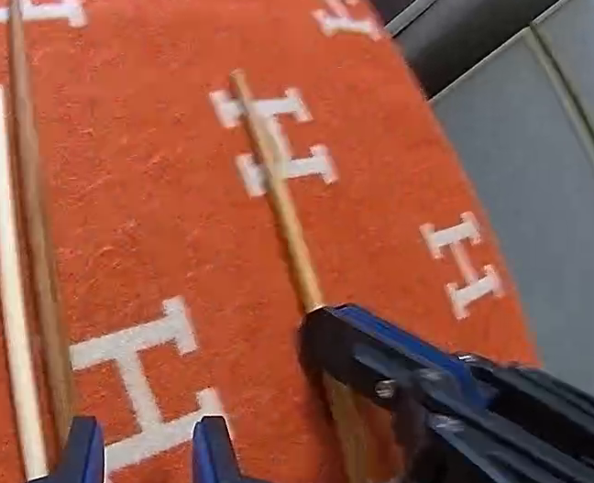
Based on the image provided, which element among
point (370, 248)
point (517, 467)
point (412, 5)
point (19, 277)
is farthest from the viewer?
point (412, 5)

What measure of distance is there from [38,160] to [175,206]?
0.046 meters

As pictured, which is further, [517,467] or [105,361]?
[105,361]

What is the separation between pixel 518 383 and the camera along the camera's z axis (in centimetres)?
16.7

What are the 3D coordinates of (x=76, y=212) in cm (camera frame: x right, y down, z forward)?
(-6.3, -0.9, 15.4)

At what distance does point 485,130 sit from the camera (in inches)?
25.21

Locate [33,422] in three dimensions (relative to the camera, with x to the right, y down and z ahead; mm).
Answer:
(-63, 44, 121)

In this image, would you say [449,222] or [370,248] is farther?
[449,222]

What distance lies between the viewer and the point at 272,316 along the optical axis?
0.183 metres

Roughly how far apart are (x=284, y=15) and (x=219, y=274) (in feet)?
0.488

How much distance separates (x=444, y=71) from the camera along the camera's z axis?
70.0 centimetres

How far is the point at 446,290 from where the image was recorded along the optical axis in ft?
0.815

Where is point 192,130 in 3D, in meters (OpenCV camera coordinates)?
(-0.036, -0.039, 0.194)

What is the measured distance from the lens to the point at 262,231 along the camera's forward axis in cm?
19.4

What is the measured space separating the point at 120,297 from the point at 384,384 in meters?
0.078

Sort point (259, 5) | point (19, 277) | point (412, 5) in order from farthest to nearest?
point (412, 5) → point (259, 5) → point (19, 277)

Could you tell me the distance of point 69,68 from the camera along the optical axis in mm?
173

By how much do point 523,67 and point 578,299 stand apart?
0.258m

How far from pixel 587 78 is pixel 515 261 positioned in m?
0.225

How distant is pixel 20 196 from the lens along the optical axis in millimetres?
145

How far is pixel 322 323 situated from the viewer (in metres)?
0.176

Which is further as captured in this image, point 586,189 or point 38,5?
point 586,189

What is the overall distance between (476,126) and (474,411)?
576 millimetres
